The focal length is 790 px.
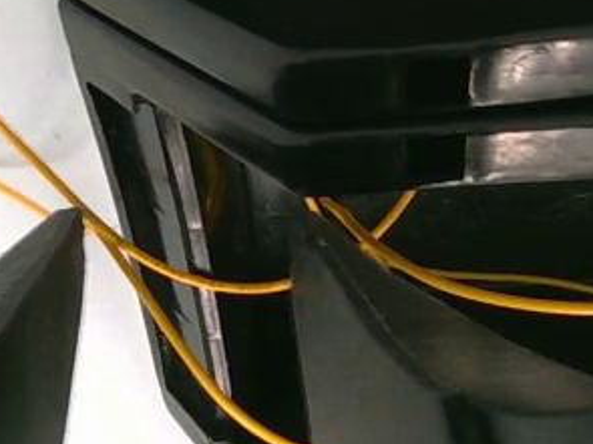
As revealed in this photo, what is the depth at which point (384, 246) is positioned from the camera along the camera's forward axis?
0.676 ft

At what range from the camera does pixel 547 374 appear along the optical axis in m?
0.079

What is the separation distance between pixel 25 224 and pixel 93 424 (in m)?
0.088

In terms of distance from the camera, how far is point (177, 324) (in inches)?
6.77

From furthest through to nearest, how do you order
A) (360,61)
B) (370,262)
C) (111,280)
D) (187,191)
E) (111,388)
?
(111,388) → (111,280) → (187,191) → (370,262) → (360,61)

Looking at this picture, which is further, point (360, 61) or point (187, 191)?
point (187, 191)

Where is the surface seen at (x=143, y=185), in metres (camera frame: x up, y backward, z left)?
(0.007, -0.149, 0.029)

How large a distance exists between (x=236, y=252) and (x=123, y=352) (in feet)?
0.255

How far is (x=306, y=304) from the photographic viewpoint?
0.137 meters

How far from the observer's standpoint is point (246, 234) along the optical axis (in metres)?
0.194

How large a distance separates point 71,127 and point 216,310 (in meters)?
0.059

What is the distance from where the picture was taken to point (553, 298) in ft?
0.709

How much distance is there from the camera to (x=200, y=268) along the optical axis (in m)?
0.155

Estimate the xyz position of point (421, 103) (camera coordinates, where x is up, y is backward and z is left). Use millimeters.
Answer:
(14, -91, -14)

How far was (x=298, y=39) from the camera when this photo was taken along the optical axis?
0.293 ft

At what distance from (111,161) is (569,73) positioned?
8.8cm

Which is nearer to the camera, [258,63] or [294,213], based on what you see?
[258,63]

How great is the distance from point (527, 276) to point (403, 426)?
0.490 ft

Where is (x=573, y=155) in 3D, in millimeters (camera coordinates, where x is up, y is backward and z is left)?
(8, -93, -31)

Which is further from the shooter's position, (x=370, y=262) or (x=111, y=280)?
(x=111, y=280)

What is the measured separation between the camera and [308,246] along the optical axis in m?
0.133

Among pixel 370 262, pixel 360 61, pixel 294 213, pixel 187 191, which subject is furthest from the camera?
pixel 294 213
